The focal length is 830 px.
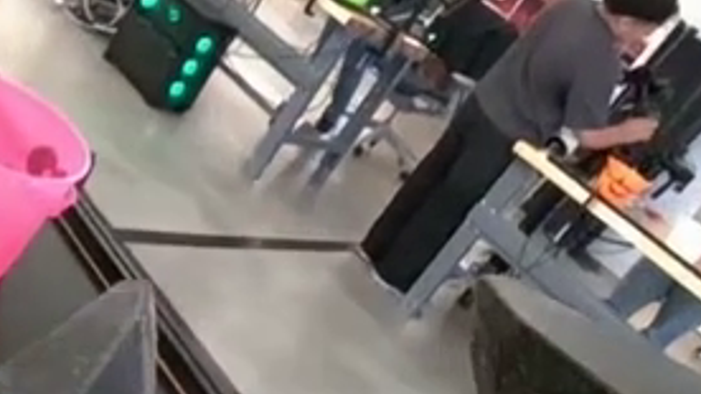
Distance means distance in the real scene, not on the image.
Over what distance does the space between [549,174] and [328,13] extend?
110.6 cm

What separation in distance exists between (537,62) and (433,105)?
167.2cm

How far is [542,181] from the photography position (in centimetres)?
352.3

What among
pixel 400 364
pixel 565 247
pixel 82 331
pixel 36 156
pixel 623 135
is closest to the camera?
pixel 82 331

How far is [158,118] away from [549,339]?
3.671 meters

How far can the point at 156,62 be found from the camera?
12.175 ft

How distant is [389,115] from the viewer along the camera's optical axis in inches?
202.00

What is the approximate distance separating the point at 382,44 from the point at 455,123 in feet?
1.605

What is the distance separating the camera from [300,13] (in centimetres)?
418.9

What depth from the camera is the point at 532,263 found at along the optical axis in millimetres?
3486

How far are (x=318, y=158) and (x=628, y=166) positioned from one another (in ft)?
5.342

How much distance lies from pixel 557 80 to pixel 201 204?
142.5 centimetres

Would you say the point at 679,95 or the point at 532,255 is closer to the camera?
the point at 532,255

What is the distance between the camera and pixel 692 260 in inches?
125.21

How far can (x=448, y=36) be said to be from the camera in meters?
4.136

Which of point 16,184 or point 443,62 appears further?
point 443,62

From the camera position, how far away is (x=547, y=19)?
10.757 ft

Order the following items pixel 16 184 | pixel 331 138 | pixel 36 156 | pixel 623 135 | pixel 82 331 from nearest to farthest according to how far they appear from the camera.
1. pixel 82 331
2. pixel 16 184
3. pixel 36 156
4. pixel 623 135
5. pixel 331 138

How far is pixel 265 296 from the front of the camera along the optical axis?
2.862 metres

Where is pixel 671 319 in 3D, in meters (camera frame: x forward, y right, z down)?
(3.489, 1.254, 0.481)

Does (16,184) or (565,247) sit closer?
(16,184)

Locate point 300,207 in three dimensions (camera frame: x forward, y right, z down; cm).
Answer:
(381.9, -24.0, 4.5)

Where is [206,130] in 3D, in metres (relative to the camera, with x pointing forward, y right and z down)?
(3.895, -0.694, -0.317)
